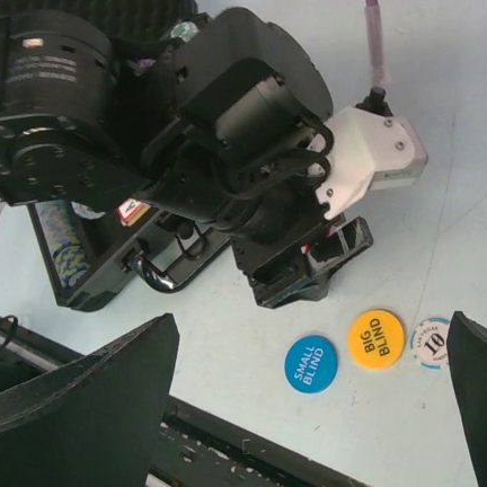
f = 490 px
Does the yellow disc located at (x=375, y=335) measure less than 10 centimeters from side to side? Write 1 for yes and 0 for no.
1
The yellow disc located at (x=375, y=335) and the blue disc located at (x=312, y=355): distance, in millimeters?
about 61 millimeters
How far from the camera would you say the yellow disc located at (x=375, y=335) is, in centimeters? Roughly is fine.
about 41 centimeters
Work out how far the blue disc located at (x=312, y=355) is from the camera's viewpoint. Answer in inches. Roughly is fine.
about 17 inches
